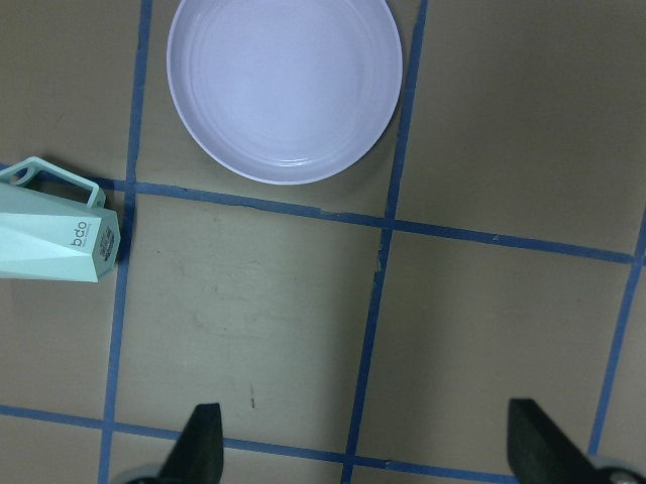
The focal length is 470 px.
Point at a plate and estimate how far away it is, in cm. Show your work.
Location: (286, 86)
Edge pixels: (171, 92), (399, 92)
Size in pixels = 399 - 171 = 228 px
Actual size ≈ 19.8 cm
Distance from the camera = focal length * actual size / size in pixels = 470 * 19.8 / 228 = 40.8 cm
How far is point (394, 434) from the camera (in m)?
0.48
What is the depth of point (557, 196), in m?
0.45
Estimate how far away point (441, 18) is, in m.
0.42
